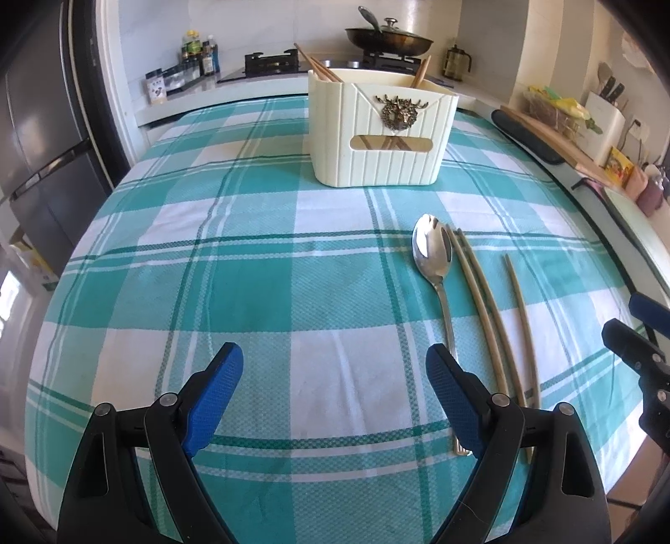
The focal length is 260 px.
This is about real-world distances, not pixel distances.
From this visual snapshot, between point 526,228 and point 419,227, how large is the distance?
18.4cm

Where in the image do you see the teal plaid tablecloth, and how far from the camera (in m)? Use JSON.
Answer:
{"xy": [251, 272], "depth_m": 0.210}

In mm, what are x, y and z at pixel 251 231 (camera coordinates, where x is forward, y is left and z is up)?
(240, 79, 44)

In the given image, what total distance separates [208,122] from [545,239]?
0.67 meters

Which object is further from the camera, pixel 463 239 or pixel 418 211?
pixel 418 211

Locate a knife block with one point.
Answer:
(603, 113)

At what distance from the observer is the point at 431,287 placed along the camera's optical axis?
206mm

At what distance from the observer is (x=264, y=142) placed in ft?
1.21

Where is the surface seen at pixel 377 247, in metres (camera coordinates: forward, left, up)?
(0.230, -0.041, 0.026)

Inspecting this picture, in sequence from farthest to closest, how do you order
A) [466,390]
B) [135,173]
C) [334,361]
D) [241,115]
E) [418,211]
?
[241,115], [135,173], [418,211], [334,361], [466,390]

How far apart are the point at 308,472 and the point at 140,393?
0.435 ft

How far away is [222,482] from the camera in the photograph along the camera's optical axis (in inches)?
4.35

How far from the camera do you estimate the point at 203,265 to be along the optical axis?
0.21 meters

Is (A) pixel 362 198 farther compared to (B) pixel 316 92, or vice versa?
(A) pixel 362 198

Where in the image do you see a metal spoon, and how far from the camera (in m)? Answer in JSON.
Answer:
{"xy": [433, 259], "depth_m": 0.210}

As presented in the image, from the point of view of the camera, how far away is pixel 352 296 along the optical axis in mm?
199

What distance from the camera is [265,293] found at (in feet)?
0.65

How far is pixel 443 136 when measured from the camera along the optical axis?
245mm

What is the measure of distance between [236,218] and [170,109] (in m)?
0.60

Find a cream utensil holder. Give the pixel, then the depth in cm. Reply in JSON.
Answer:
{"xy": [381, 133], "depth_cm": 23.6}

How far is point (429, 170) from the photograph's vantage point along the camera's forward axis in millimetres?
282
